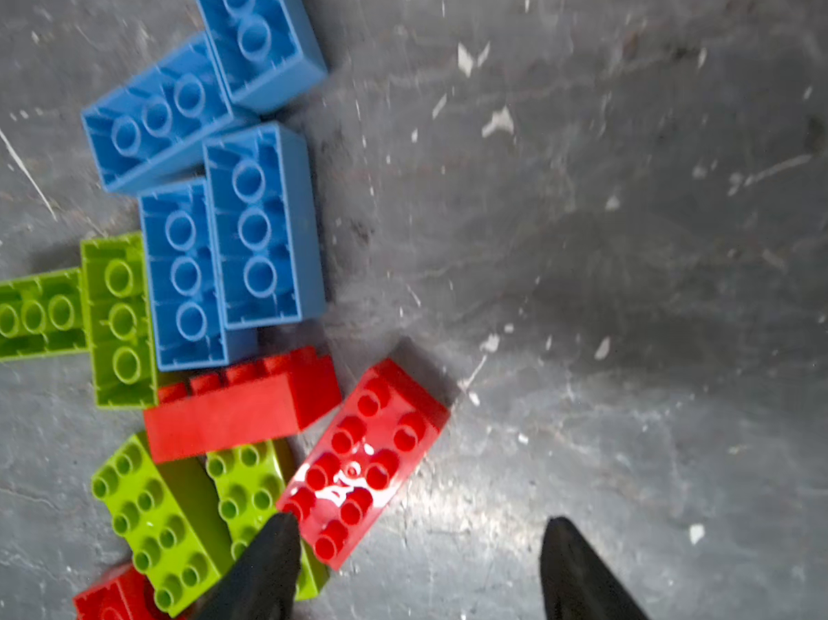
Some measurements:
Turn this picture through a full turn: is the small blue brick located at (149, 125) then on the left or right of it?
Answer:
left
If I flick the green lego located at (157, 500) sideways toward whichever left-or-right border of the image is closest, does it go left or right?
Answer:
left
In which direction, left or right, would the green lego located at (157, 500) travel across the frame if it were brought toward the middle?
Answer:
right
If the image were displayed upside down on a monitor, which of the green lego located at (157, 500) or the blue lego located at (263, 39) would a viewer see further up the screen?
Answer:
the green lego
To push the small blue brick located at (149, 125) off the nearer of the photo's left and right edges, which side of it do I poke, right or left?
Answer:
right
